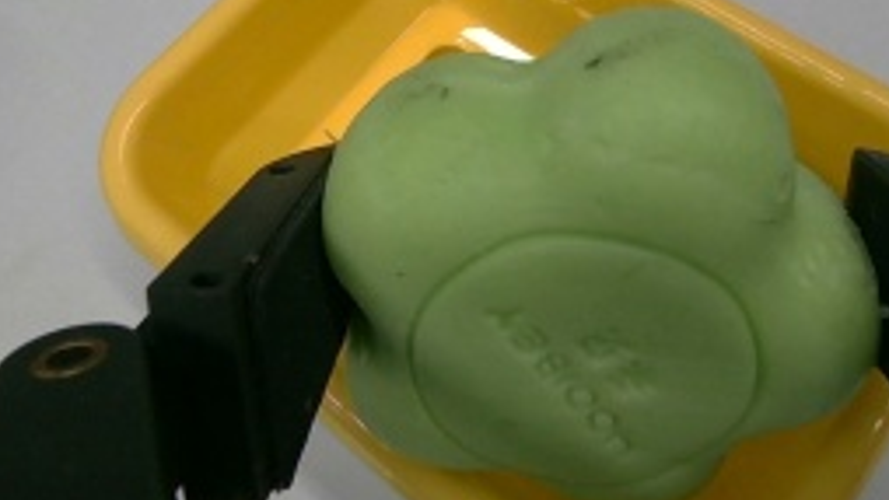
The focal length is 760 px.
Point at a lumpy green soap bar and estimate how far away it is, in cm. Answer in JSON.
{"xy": [600, 267], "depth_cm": 7.1}
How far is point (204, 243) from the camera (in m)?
0.074
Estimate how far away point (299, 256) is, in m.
0.077
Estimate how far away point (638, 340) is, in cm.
7.5
